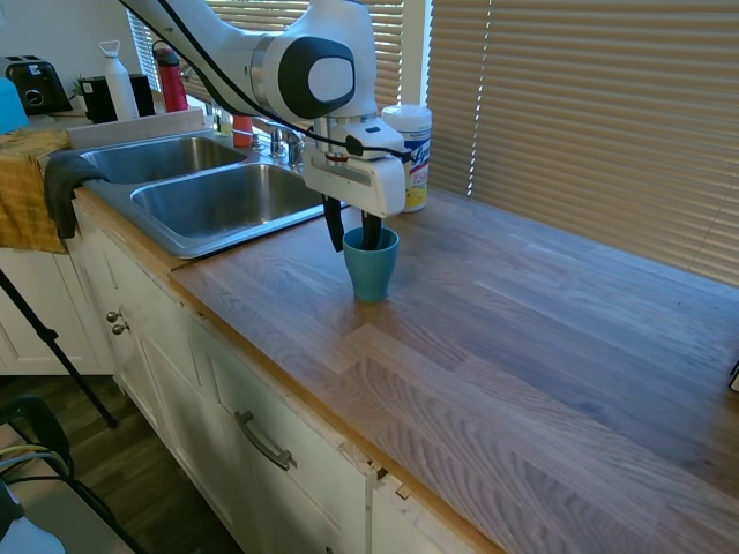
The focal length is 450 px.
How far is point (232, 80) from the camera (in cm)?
51.8
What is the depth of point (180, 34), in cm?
47.9
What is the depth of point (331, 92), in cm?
50.3
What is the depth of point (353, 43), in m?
0.528
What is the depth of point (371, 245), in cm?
65.4
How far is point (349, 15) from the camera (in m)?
0.516
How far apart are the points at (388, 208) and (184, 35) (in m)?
0.296
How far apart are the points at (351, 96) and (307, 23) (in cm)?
8.8
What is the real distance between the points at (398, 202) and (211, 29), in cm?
29.2
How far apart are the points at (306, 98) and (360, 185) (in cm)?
15.0
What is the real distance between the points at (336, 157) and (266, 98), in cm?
13.6
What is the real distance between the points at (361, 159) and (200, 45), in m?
0.220
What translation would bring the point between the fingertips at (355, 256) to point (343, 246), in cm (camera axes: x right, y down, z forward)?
-2.0, -1.8, 2.7
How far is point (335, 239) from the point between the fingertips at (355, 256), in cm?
4.4
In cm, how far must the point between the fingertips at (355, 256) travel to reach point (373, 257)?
5.0
